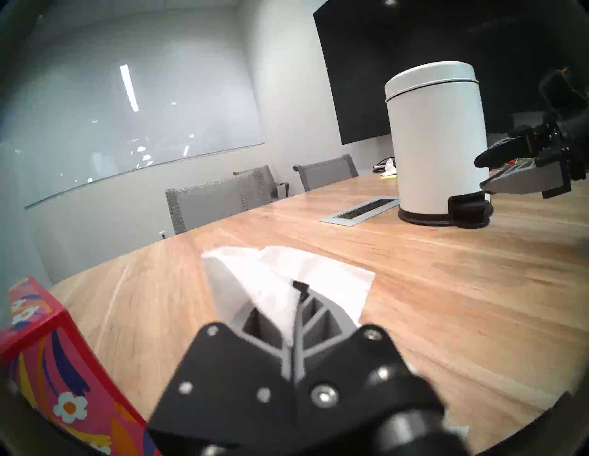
Operator: distance from camera to pixel (326, 16) in centimetres?
Robot: Roughly 122.7cm
Operator: Depth estimate for pixel (229, 227), please. (Unit: centimetres)
Robot: Roughly 72.0cm
Operator: distance pixel (191, 337) and pixel (228, 327)
(Unit: centimetres)
Robot: Roughly 19.9cm
Operator: How far into the scene is pixel (353, 209), counting from the camera in centimetres?
Robot: Roughly 59.0cm
Operator: what is distance of pixel (175, 236) to the camera
(Unit: centimetres)
Robot: Roughly 78.1cm
Operator: how far away is pixel (191, 337) from the camera in this shot
(Unit: centimetres)
Robot: Roughly 23.3cm
Operator: I need to know: is pixel (110, 278) over 72cm from the camera? Return a boolean.
Robot: False
